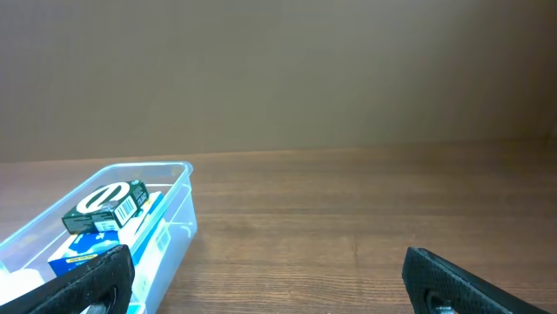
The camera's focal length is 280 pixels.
[request] What's the approach-axis offset to the container at (31,244) from the fingertips in millimetres? Number only.
[reply] 150
[request] How far are the gripper fingertips from the small green box at (103,212) in millimetres? Number only.
[reply] 270
[request] left shift needed to align gripper with the container at (31,244)?
[reply] Yes
